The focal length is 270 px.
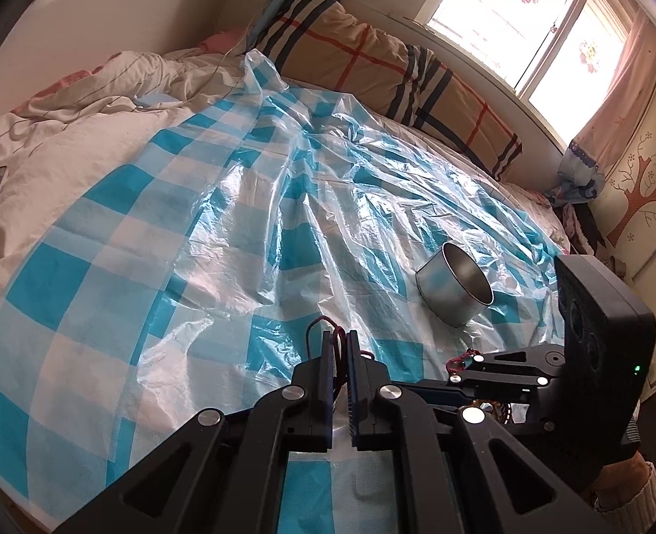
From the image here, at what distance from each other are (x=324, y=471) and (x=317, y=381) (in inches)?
3.43

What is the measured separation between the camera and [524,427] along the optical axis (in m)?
0.095

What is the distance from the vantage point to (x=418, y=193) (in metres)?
0.467

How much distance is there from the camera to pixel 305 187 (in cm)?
33.2

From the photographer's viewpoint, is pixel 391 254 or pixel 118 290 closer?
pixel 118 290

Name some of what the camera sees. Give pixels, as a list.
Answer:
- pale knitted sleeve (641, 506)

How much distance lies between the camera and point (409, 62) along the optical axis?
29.34 inches

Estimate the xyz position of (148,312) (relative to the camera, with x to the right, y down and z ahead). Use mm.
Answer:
(-113, 28, 141)

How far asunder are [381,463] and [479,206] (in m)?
0.767

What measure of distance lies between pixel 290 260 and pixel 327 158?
0.285 m

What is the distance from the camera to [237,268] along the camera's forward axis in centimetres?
22.0

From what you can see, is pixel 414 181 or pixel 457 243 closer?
pixel 457 243

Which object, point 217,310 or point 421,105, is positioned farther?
point 421,105

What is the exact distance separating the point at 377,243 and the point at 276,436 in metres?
0.274

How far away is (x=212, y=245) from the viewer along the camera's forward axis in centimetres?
21.4

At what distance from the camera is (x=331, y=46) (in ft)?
2.217

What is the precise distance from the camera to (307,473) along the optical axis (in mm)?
121

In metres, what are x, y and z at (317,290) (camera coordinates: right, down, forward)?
(-0.009, 0.020, 0.224)
